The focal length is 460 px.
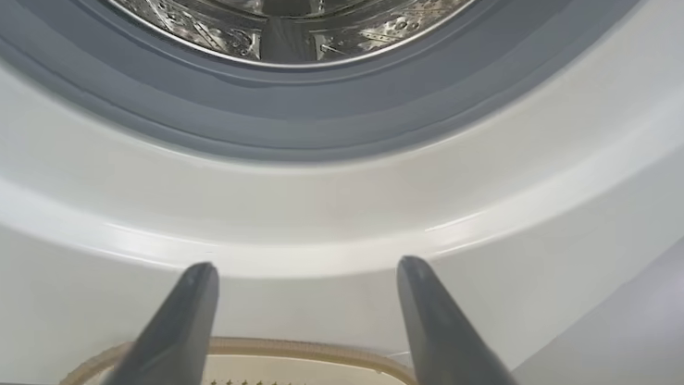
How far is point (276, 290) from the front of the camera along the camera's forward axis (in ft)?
0.955

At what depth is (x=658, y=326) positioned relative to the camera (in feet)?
2.185

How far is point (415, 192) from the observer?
10.34 inches

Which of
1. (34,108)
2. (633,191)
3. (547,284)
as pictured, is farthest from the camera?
(547,284)

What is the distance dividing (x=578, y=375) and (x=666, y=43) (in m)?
0.487

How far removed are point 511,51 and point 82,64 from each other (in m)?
0.191

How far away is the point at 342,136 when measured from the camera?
0.232 m

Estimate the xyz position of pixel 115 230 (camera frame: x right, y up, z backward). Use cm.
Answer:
(-12.6, -2.2, -24.9)

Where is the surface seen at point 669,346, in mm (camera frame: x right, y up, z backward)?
(453, -214, -645)

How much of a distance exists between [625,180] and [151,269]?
0.265 meters

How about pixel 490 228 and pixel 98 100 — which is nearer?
pixel 98 100

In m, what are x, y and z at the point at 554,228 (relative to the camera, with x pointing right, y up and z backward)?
(0.123, -0.021, -0.271)

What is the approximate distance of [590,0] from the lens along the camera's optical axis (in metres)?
0.189

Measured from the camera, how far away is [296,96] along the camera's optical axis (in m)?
0.244

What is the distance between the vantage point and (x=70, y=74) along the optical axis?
0.615 feet

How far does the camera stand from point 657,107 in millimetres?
228

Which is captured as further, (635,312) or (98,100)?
(635,312)

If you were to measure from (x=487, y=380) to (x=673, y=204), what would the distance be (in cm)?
25.3

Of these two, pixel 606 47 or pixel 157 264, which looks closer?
pixel 606 47

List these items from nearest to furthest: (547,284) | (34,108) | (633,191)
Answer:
(34,108) < (633,191) < (547,284)

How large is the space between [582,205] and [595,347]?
1.450 feet

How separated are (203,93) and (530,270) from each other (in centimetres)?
23.0

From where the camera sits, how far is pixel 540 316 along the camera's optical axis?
0.355 meters
